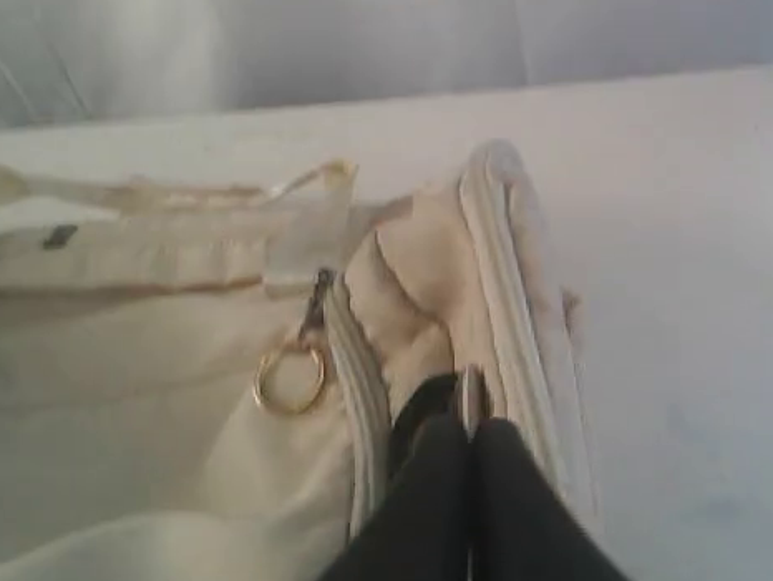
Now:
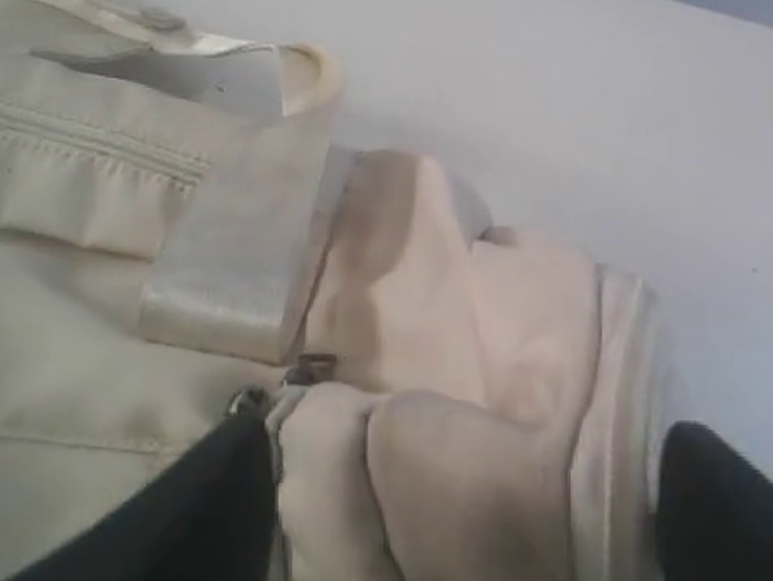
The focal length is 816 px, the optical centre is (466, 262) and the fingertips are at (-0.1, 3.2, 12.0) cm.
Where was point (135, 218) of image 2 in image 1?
[252, 260]
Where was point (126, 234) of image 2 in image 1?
[249, 269]
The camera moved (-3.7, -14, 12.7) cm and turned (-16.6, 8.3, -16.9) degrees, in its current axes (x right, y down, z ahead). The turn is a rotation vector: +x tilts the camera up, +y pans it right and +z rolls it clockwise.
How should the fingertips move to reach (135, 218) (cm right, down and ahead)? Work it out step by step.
Match in image 1: (252, 260)
Lens distortion: small
Without the rotation = (252, 260) rotated by (16.6, -8.3, 16.9) degrees = (152, -76)
Shift in y = -76 - 218 = -294 px
Pixels from centre = -76 - 262 = -338 px
Depth = (focal length * move down - pixels from centre * move ahead) / shift = (816 * (-14) - (-338) * 12.7) / (-294) = (-11424 - (-4292.6)) / (-294) = -7131.4 / (-294) = 24.3 cm
Right of the camera = (x - centre x) * depth / focal length = (135 - 466) * 24.3 / 816 = -9.9 cm
Down from the camera = (y - centre y) * depth / focal length = (218 - 262) * 24.3 / 816 = -1.3 cm
From the fingertips = (right, down, depth) - fingertips = (-9.9, -1.3, 24.3) - (-0.1, 3.2, 12.0) = (-9.8, -4.5, 12.3) cm
If I closed now, would that point be between the fingertips? no
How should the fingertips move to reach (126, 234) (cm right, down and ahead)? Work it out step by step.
Match in image 1: (249, 269)
Lens distortion: small
Without the rotation = (249, 269) rotated by (16.6, -8.3, 16.9) degrees = (147, -67)
Shift in y = -67 - 234 = -301 px
Pixels from centre = -67 - 262 = -329 px
Depth = (focal length * move down - pixels from centre * move ahead) / shift = (816 * (-14) - (-329) * 12.7) / (-301) = (-11424 - (-4178.3)) / (-301) = -7245.7 / (-301) = 24.1 cm
Right of the camera = (x - centre x) * depth / focal length = (126 - 466) * 24.1 / 816 = -10.0 cm
Down from the camera = (y - centre y) * depth / focal length = (234 - 262) * 24.1 / 816 = -0.8 cm
From the fingertips = (right, down, depth) - fingertips = (-10.0, -0.8, 24.1) - (-0.1, 3.2, 12.0) = (-9.9, -4.0, 12.1) cm
If I closed now, would that point be between the fingertips? no
